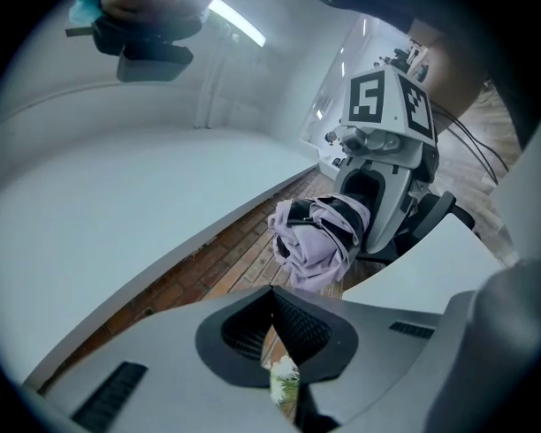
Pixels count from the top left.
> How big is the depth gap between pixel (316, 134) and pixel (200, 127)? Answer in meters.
2.83 m
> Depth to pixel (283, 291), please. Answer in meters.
0.09 m
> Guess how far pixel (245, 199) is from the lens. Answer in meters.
0.62 m
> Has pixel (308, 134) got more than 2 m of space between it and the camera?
yes
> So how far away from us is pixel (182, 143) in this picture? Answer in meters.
0.84 m
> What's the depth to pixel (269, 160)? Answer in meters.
1.21 m
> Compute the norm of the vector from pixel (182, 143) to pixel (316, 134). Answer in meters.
4.63 m
